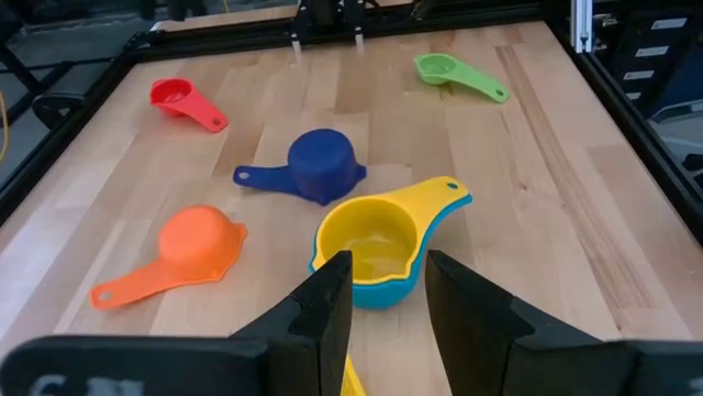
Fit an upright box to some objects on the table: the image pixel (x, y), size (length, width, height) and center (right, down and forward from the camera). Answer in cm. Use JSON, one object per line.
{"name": "orange measuring cup", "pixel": [198, 243], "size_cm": [14.1, 5.7, 4.0], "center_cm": [-17.2, 5.5, 33.1]}
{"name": "dark blue measuring cup", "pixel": [323, 167], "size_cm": [14.3, 5.9, 4.7], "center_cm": [-6.0, -2.6, 37.7]}

